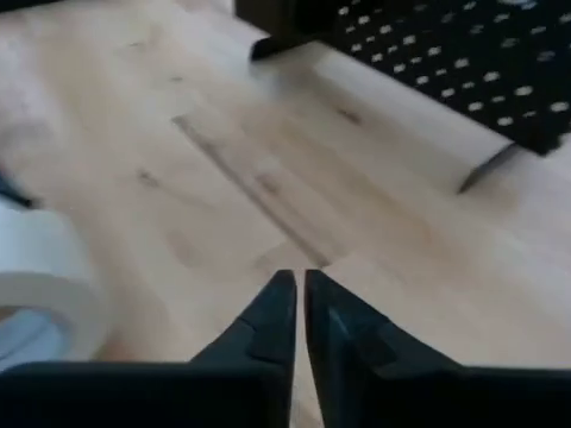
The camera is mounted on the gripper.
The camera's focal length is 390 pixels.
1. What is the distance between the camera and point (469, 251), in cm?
26.1 cm
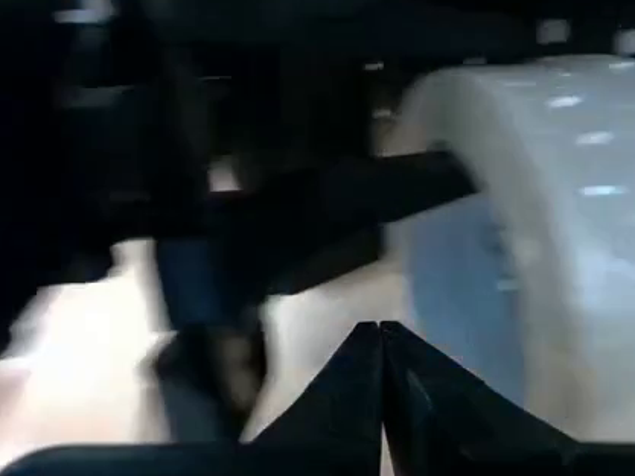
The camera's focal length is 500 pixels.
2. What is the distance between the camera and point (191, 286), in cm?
12.3 cm
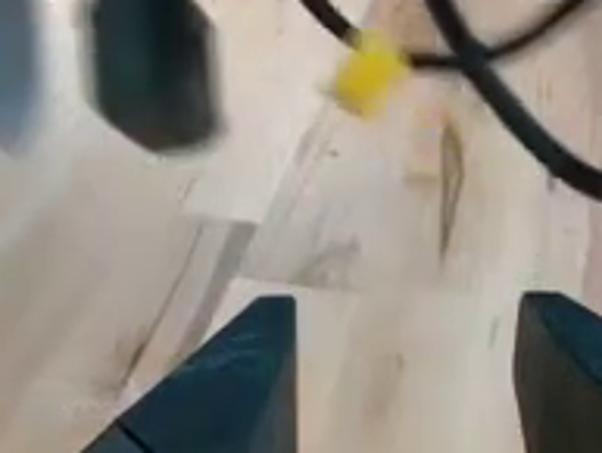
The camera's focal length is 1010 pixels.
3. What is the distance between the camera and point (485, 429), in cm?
29.9 cm
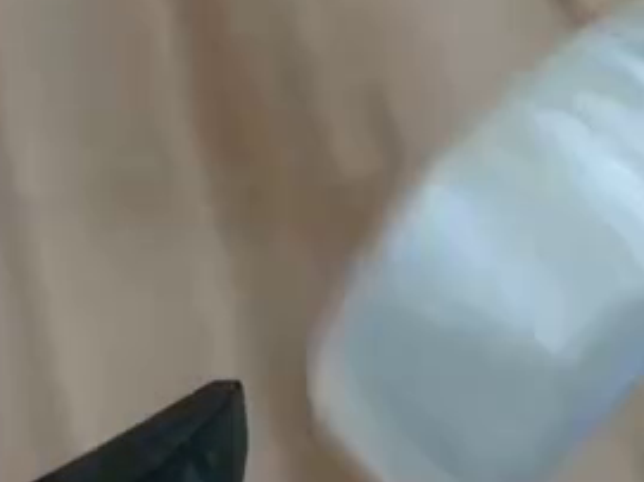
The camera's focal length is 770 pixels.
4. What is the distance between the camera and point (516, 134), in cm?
11.3 cm
